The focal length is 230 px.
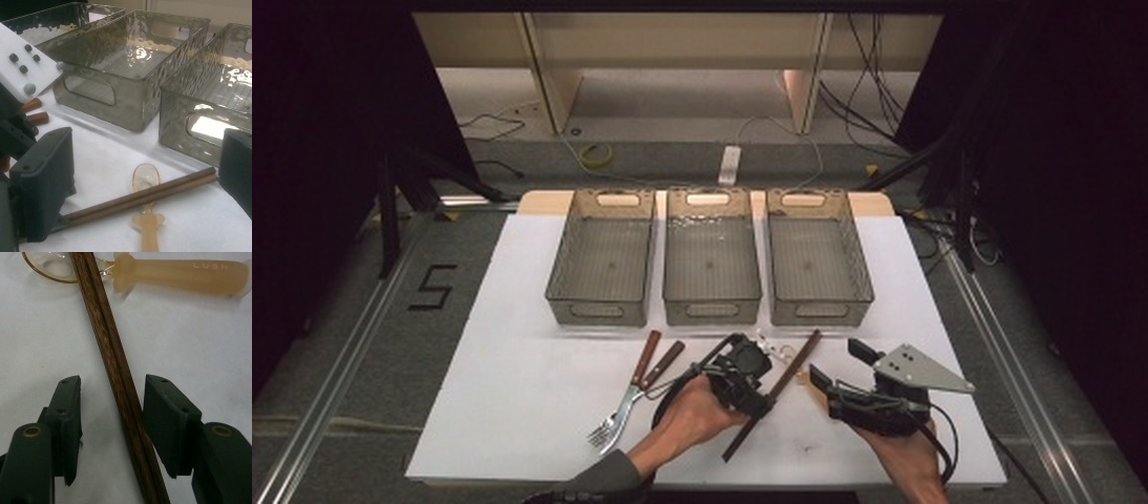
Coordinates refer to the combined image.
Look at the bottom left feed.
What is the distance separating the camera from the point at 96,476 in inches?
4.34

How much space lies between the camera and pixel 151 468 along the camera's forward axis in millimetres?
114

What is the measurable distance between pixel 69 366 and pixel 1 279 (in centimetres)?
6.3

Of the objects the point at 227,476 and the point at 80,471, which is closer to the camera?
the point at 227,476

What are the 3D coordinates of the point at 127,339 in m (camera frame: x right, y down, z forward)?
(0.000, -0.022, 0.130)

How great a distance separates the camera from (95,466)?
0.111m

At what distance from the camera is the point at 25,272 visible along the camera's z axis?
0.403 ft

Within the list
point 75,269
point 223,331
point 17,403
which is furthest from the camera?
point 223,331

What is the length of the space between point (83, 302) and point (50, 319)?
2.2 centimetres

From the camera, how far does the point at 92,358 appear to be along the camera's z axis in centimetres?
12.3

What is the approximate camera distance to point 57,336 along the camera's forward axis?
0.120 meters

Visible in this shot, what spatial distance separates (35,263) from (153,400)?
0.343ft

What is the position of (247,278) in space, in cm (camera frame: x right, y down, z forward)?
(6.8, -5.7, 14.0)

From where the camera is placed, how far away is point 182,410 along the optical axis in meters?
0.075

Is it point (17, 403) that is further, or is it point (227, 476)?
point (17, 403)

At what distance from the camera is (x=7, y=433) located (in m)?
0.103

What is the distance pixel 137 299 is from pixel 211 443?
0.322 feet
